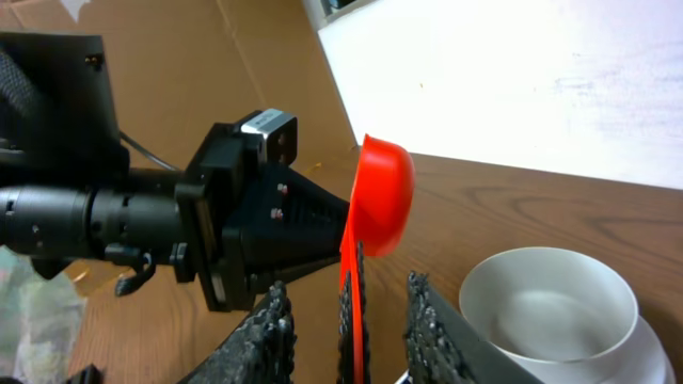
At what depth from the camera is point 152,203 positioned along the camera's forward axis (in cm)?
17.4

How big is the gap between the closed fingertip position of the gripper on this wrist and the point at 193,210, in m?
0.092

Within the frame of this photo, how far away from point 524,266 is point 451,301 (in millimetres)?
112

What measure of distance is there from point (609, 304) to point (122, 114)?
0.895 m

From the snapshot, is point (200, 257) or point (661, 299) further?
point (661, 299)

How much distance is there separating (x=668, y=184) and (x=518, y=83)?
23.4cm

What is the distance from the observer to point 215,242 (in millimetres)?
169

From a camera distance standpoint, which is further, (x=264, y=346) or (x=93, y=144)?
(x=93, y=144)

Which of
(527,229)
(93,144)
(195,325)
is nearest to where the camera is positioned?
(93,144)

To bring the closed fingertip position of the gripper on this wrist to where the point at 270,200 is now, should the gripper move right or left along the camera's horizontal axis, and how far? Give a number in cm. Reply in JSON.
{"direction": "left", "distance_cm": 3.6}

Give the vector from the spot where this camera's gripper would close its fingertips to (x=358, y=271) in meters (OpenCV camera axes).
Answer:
(0.006, -0.011, 0.008)

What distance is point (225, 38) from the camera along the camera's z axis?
835 millimetres

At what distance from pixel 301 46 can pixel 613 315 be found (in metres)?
0.880

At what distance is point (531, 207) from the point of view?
500 mm

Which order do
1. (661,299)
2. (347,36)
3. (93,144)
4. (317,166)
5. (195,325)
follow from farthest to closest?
(317,166)
(347,36)
(195,325)
(661,299)
(93,144)

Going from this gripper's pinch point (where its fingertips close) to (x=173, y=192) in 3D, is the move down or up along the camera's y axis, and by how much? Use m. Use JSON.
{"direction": "up", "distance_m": 0.034}

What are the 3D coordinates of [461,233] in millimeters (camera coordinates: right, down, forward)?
(181, 62, 507)

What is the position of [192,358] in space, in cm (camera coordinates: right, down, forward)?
(-20.0, 23.1, 47.1)

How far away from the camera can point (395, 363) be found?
13.96 inches

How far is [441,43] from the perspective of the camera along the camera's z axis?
2.047 ft

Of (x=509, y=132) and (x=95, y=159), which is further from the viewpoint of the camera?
(x=509, y=132)

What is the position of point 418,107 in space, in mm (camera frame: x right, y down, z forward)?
(175, -182, 752)

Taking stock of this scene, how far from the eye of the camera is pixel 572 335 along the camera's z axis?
0.898 ft

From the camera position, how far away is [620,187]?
18.39 inches

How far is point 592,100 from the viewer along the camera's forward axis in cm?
46.1

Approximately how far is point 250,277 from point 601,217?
1.488 ft

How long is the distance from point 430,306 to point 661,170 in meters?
0.528
